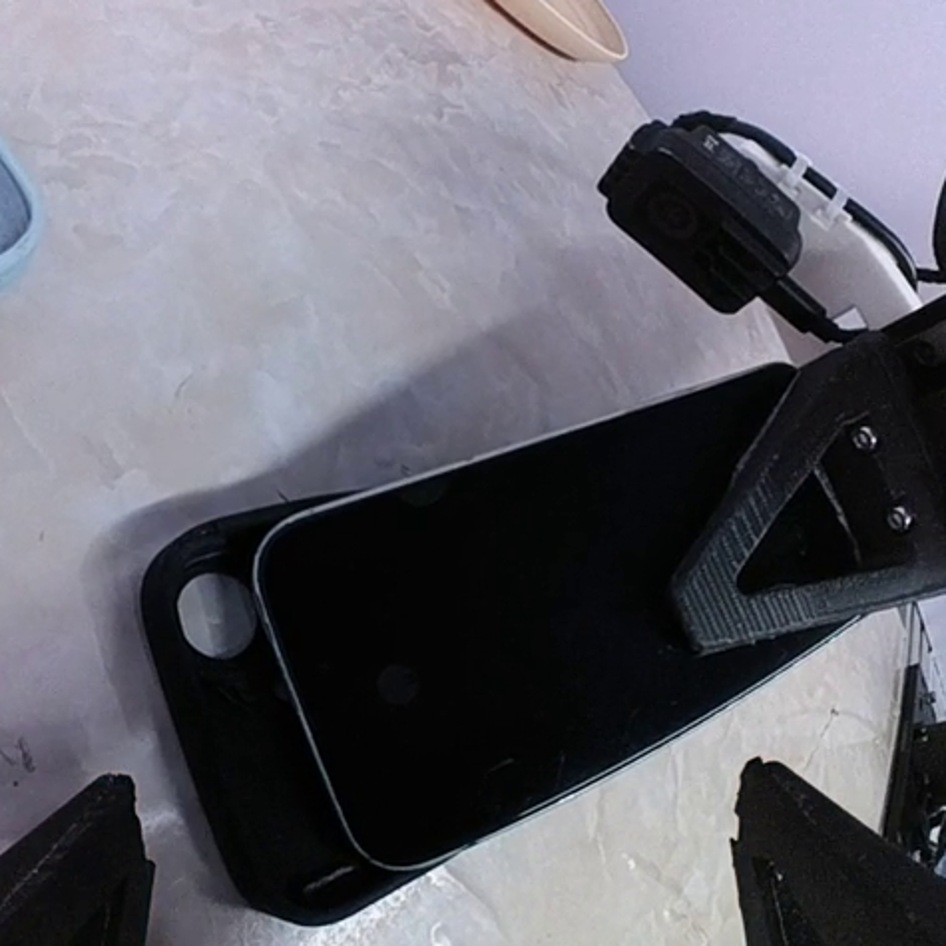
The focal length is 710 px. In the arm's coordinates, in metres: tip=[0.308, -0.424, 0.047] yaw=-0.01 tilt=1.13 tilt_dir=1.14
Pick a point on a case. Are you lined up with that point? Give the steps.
Case: pixel (216, 771)
Where the gripper would land if it went straight down: (329, 819)
Gap right in the image ≈ -0.020 m
Gap up in the image ≈ 0.007 m
Image right, in the arm's axes = (cos(yaw), sin(yaw)) = (cos(-0.01), sin(-0.01)) = (1.000, -0.010)
Image up, in the arm's axes = (-sin(yaw), cos(yaw)) = (0.010, 1.000)
Move = gap right × image right + gap up × image up = -0.020 × (1.000, -0.010) + 0.007 × (0.010, 1.000) = (-0.020, 0.007) m
Target = tip + move = (0.308, -0.424) + (-0.020, 0.007) = (0.288, -0.417) m
Length of the move = √((-0.020)² + 0.007²) = 0.021 m
Lined up (within 0.02 m)? 0.021 ≥ 0.02, so no
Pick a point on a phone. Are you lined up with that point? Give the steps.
Phone: pixel (488, 638)
Where the gripper would land if it went straight down: (329, 819)
Gap right in the image ≈ 0.022 m
Gap up in the image ≈ 0.033 m
Image right, in the arm's axes = (cos(yaw), sin(yaw)) = (cos(-0.01), sin(-0.01)) = (1.000, -0.010)
Image up, in the arm's axes = (-sin(yaw), cos(yaw)) = (0.010, 1.000)
Move = gap right × image right + gap up × image up = 0.022 × (1.000, -0.010) + 0.033 × (0.010, 1.000) = (0.022, 0.033) m
Target = tip + move = (0.308, -0.424) + (0.022, 0.033) = (0.330, -0.391) m
Length of the move = √(0.022² + 0.033²) = 0.040 m
Lined up (within 0.02 m)? 0.040 ≥ 0.02, so no
